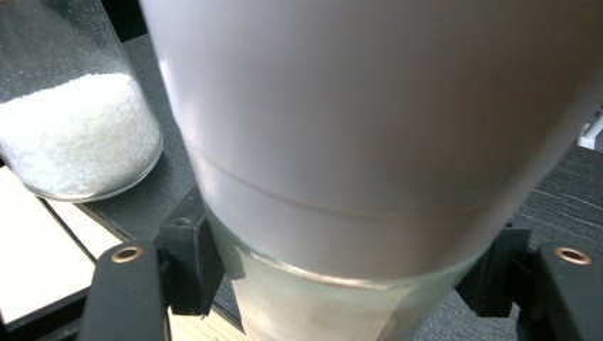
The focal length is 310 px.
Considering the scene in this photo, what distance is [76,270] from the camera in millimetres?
348

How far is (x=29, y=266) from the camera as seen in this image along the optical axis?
1.149 feet

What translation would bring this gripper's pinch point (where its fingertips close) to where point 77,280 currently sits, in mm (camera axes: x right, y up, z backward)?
(-256, -116, -226)

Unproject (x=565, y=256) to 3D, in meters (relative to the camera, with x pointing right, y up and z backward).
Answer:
(0.054, -0.018, -0.063)

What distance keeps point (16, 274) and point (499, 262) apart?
464 mm

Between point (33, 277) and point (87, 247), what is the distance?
59 mm

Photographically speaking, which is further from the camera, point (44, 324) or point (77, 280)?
point (77, 280)

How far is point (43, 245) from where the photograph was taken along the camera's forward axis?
1.211 ft

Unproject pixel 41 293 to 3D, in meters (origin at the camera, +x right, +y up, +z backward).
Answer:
(-0.277, -0.132, -0.329)

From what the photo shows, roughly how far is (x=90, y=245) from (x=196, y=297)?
14.48 inches

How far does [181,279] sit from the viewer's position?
7.1 centimetres

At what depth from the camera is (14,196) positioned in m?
0.421

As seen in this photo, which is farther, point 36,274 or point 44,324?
point 36,274

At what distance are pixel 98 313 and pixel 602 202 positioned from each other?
0.331m

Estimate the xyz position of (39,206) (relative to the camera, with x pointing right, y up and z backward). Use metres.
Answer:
(-0.348, -0.049, -0.408)

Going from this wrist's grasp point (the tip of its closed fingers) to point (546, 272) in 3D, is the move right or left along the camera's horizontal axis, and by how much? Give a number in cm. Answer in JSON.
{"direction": "right", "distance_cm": 3.8}

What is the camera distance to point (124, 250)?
0.065m

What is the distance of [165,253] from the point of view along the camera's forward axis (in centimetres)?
7.0

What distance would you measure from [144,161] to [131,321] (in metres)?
0.188

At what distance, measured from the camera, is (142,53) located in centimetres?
35.0

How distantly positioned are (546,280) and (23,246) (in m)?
0.494

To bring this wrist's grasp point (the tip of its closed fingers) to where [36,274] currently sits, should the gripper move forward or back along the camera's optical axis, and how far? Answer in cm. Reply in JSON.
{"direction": "forward", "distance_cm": 23.1}

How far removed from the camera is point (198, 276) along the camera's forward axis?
0.232 feet

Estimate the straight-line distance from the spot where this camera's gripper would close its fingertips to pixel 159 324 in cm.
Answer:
7.3

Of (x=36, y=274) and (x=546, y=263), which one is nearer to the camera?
(x=546, y=263)
